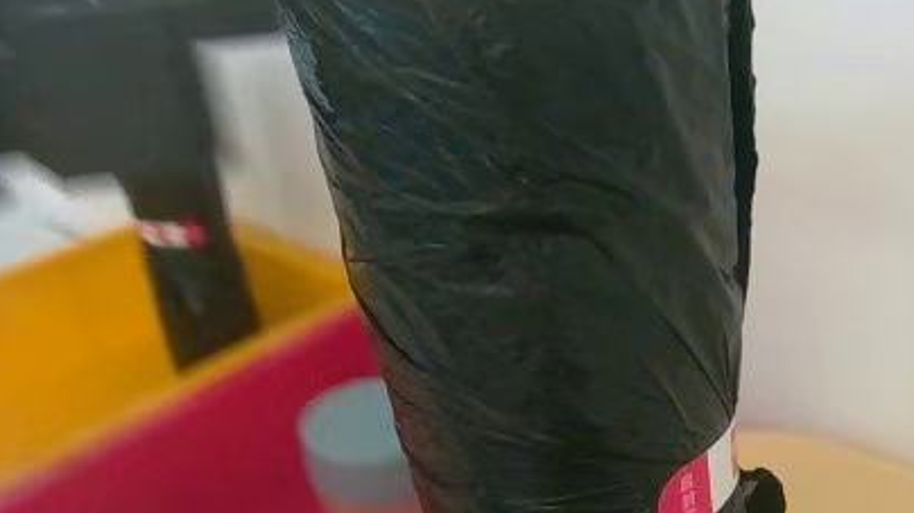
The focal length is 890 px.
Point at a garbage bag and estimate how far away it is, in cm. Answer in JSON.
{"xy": [510, 53], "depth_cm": 8.2}
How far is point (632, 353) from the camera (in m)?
0.100
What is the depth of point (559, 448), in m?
0.104
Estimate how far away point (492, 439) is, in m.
0.105
